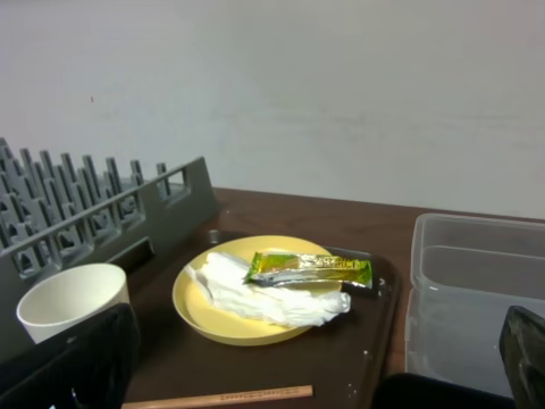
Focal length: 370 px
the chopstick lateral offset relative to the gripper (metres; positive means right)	-0.018
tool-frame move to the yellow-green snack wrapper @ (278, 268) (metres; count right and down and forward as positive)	[-0.040, 0.158, 0.260]
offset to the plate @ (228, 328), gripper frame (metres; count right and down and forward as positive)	[-0.086, 0.193, 0.207]
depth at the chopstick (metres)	0.297
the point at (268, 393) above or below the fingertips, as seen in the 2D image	below
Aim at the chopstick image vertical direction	down
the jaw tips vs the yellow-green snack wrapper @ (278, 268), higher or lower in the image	lower
